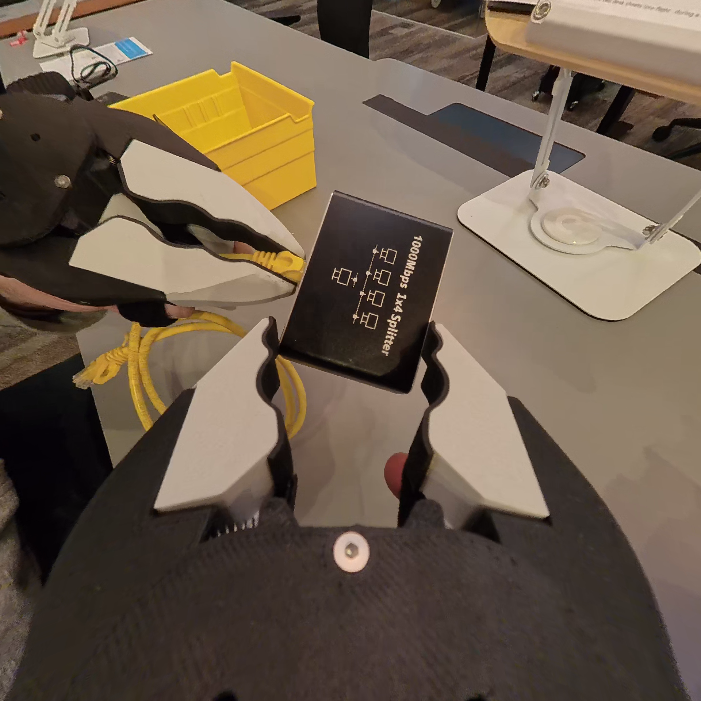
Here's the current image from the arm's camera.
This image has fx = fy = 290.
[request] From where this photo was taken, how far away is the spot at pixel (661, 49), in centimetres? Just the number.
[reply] 19.1
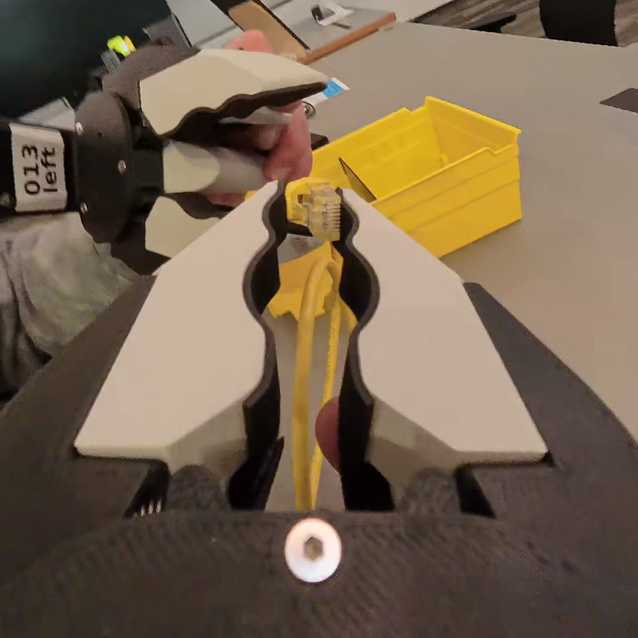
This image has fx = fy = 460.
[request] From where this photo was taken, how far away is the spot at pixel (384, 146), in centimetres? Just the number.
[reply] 59.6
